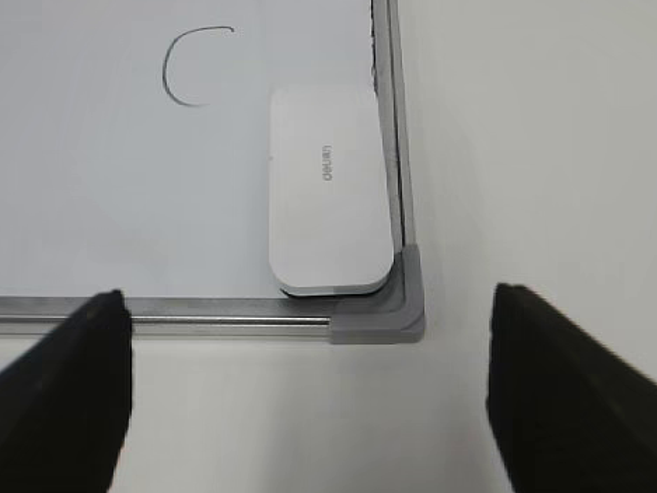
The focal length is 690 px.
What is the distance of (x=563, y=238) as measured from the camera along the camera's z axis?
37.9 centimetres

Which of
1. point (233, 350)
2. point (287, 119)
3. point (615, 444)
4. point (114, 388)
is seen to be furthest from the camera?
point (287, 119)

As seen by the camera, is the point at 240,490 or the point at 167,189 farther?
the point at 167,189

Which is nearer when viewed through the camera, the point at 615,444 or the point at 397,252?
the point at 615,444

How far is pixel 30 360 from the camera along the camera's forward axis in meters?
0.093

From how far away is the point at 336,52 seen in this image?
448 mm

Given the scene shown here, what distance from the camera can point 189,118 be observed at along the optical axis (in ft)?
1.377

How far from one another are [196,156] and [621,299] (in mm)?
246

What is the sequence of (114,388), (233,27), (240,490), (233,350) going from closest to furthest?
(114,388) < (240,490) < (233,350) < (233,27)

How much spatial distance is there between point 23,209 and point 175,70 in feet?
0.428

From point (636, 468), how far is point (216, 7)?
454mm

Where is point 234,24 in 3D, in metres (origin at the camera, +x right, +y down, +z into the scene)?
(-0.065, -0.153, 0.463)

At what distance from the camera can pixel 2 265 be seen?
14.53 inches

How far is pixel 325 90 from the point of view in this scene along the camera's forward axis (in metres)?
0.401

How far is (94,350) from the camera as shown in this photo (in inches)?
3.96

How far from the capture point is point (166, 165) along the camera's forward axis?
40.2cm

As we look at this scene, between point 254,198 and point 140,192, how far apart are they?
66 millimetres

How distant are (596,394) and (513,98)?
0.371 m

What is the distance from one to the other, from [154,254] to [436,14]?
10.09 inches

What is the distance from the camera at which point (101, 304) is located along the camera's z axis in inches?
4.34

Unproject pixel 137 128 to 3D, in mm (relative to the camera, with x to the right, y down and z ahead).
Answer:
(-117, -73, 416)

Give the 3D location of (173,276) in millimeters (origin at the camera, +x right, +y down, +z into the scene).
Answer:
(-82, 16, 364)

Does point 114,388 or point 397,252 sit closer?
point 114,388
